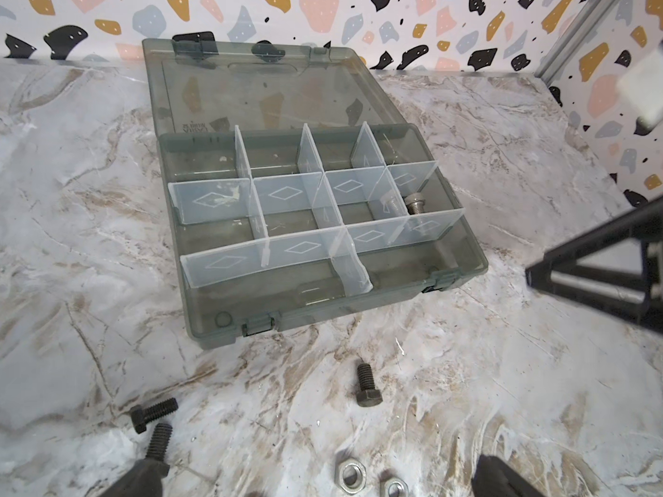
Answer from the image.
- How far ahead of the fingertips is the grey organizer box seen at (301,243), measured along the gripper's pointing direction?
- About 22.5 cm, forward only.
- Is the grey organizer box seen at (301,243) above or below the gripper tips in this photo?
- The grey organizer box seen at (301,243) appears above the gripper tips in the photo.
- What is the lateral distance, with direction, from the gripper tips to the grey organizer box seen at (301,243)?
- I'd say 1.7 cm left.
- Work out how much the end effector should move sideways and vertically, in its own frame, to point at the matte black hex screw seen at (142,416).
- You'd move 13.2 cm left and 9.6 cm down.
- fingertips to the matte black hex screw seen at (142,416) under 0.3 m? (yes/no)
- Yes.
